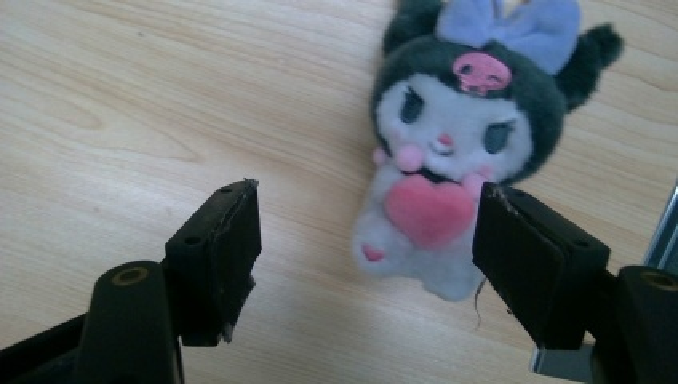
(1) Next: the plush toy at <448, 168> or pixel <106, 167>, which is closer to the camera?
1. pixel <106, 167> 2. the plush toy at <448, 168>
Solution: 2.
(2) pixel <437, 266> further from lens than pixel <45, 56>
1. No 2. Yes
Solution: 1.
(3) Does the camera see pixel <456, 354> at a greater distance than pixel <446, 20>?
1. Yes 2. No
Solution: 1.
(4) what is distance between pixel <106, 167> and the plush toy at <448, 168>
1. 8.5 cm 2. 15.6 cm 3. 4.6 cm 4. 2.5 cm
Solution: 2.
